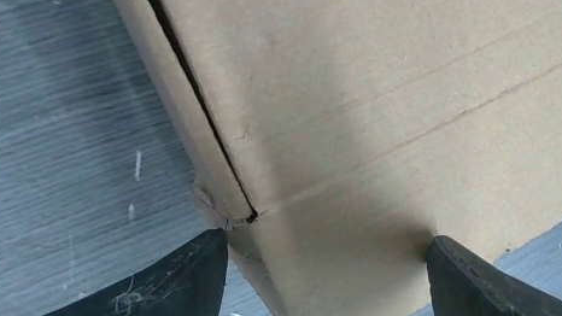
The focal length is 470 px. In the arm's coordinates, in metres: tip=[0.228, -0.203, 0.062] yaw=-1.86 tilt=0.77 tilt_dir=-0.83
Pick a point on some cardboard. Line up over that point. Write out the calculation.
Cardboard: at (386, 71)
Spot straight below the gripper: (322, 237)
Offset right in the image ≈ 0.010 m
Offset up in the image ≈ 0.051 m
Image right, in the arm's axes = (cos(yaw), sin(yaw)) = (cos(-1.86), sin(-1.86)) = (-0.285, -0.958)
Image up, in the arm's axes = (-sin(yaw), cos(yaw)) = (0.958, -0.285)
Move = offset right × image right + offset up × image up = 0.010 × (-0.285, -0.958) + 0.051 × (0.958, -0.285) = (0.046, -0.024) m
New position = tip + move = (0.228, -0.203) + (0.046, -0.024) = (0.274, -0.227) m
Distance to move = √(0.046² + (-0.024)²) = 0.052 m
Lined up to begin with (within 0.02 m)? 0.052 ≥ 0.02, so no
